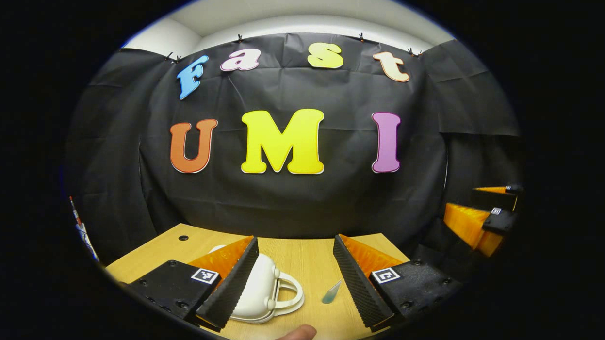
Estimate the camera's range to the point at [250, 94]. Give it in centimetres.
57.1 centimetres
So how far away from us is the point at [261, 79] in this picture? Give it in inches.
22.3 inches
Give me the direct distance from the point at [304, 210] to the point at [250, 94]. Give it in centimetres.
60.6 centimetres
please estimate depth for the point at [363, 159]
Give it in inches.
22.6 inches
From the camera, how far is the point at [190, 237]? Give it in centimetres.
48.0 centimetres
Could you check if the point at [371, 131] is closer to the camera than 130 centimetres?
yes
